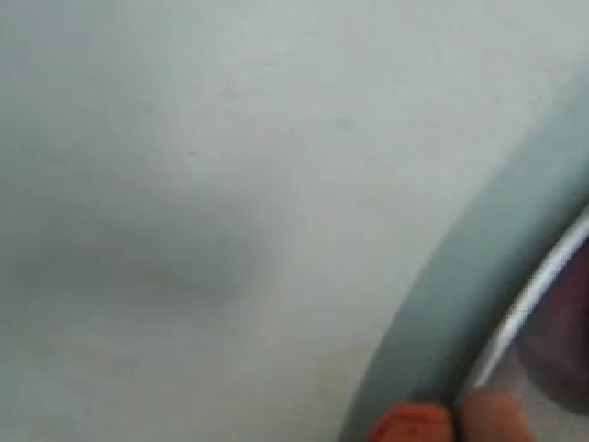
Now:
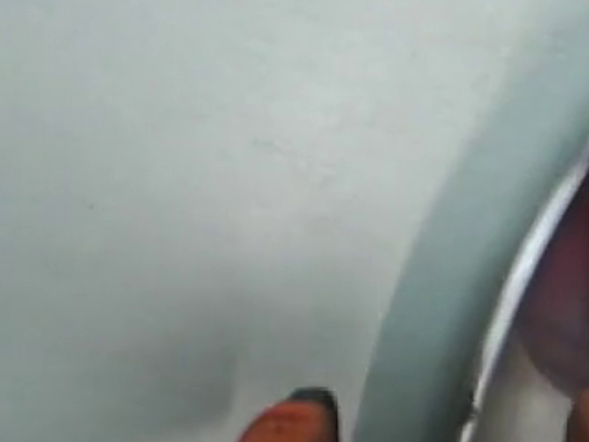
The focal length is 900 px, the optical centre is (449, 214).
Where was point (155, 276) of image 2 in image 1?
[233, 218]
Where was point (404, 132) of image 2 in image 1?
[462, 134]
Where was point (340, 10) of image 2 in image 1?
[435, 18]
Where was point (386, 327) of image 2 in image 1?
[408, 299]
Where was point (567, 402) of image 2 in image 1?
[546, 394]
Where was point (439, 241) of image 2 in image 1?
[468, 233]
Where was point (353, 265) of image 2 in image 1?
[394, 240]
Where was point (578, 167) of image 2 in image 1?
out of view
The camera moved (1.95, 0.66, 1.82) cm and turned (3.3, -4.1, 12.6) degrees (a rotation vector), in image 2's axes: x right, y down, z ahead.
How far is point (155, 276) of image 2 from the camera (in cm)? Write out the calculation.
Match in image 1: (233, 218)
Lens distortion: small
Without the rotation = (233, 218) rotated by (-3.3, 4.1, -12.6) degrees = (311, 309)
Parallax in x = 311 - 155 = 156 px
Pixels from centre = 311 - 449 = -138 px
Depth = (focal length * move right - pixels from centre * move ahead) / parallax = (900 * 1.95 - (-138) * 1.82) / 156 = (1755 - (-251.16)) / 156 = 2006.16 / 156 = 12.9 cm
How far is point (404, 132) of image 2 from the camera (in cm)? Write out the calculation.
Match in image 1: (462, 134)
Lens distortion: small
Without the rotation = (462, 134) rotated by (-3.3, 4.1, -12.6) degrees = (514, 178)
Parallax in x = 514 - 404 = 110 px
Pixels from centre = 514 - 449 = 65 px
Depth = (focal length * move right - pixels from centre * move ahead) / parallax = (900 * 1.95 - 65 * 1.82) / 110 = (1755 - 118.3) / 110 = 1636.7 / 110 = 14.9 cm
